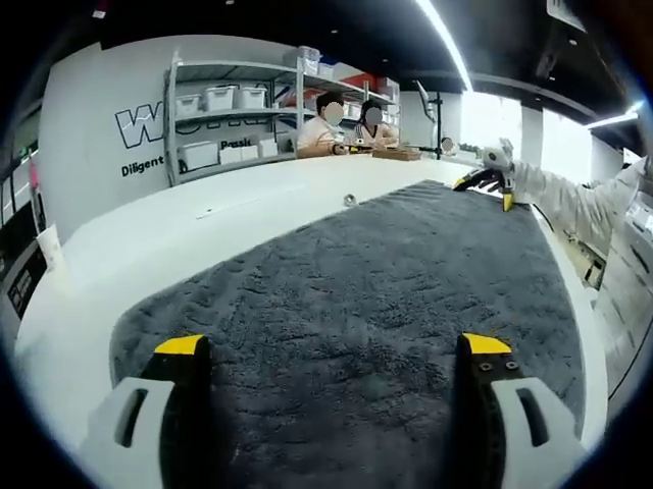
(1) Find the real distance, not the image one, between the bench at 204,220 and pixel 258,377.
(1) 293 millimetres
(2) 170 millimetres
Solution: 1
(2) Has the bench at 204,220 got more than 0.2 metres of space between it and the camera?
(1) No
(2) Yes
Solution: 2
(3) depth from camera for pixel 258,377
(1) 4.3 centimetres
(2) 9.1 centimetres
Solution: 2
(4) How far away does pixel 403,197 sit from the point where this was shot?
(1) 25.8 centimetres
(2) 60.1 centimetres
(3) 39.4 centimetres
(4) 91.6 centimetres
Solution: 3
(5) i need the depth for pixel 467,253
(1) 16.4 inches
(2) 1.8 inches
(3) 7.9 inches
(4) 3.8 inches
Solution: 3
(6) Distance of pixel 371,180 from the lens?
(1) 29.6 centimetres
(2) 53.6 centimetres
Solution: 2
